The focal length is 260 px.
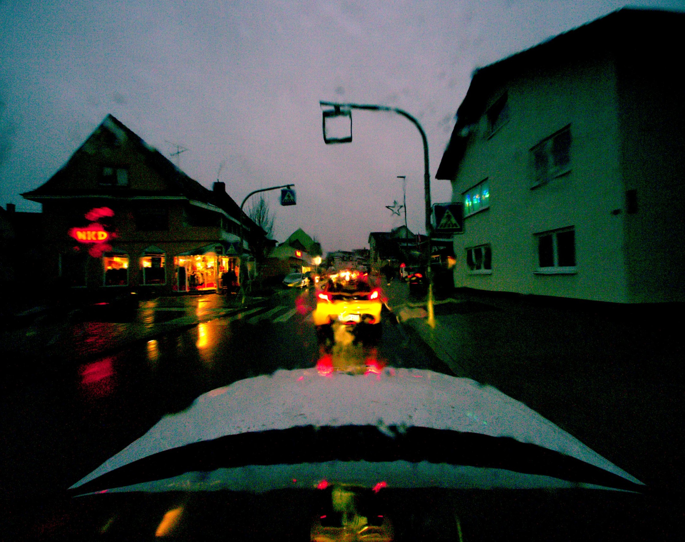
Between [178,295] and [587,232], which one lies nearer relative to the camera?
[587,232]

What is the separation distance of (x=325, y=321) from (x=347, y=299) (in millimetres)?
729

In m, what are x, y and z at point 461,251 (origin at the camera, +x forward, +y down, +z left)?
(13.29, -0.95, -5.89)

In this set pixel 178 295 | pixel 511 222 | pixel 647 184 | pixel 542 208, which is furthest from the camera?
pixel 178 295

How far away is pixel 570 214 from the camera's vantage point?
23.1ft

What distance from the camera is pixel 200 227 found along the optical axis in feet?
62.9

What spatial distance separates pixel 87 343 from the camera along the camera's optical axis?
19.8ft

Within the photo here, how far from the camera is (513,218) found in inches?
365

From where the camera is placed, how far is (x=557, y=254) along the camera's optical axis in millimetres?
7589

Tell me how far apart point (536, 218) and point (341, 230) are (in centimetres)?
662

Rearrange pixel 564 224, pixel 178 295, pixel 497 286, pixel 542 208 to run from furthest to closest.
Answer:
pixel 178 295
pixel 497 286
pixel 542 208
pixel 564 224

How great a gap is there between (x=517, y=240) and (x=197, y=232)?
20024 mm

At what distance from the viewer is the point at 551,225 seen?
25.1 feet

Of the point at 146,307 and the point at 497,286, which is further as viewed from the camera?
the point at 146,307

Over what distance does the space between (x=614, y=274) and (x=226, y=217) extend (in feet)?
73.6

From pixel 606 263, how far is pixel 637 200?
1.47 metres

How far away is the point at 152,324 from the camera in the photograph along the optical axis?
26.5ft

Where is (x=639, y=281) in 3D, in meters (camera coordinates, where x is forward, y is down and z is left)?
(5.76, 0.26, -6.58)

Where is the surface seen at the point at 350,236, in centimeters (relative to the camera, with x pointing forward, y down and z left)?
(612, -79, -7)

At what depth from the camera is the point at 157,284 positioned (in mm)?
18356

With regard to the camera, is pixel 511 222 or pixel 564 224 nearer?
pixel 564 224

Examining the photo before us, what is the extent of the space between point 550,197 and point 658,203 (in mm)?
2195

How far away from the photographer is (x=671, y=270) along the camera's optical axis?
579cm
